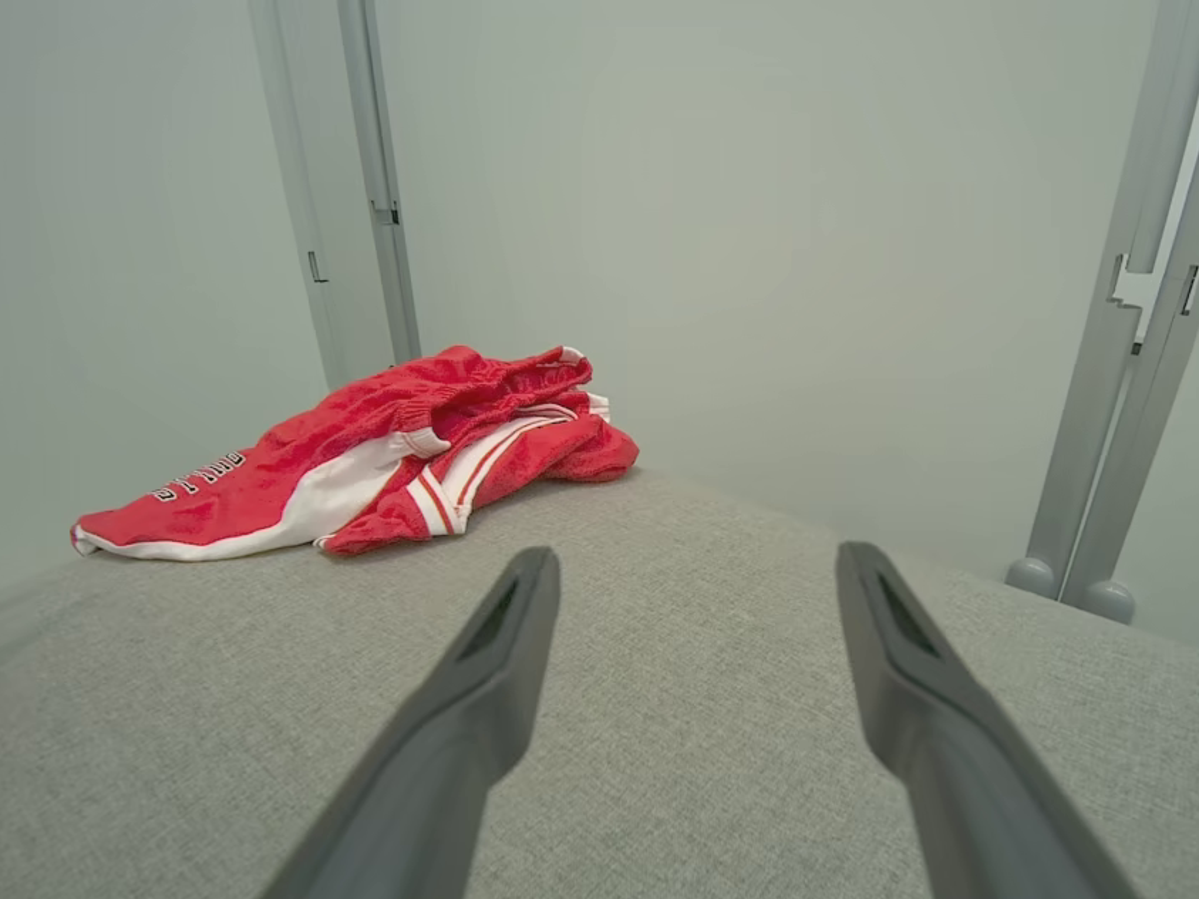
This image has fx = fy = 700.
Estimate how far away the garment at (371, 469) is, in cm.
42.8
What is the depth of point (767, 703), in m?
0.262
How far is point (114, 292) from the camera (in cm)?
68.9
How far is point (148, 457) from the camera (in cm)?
75.1
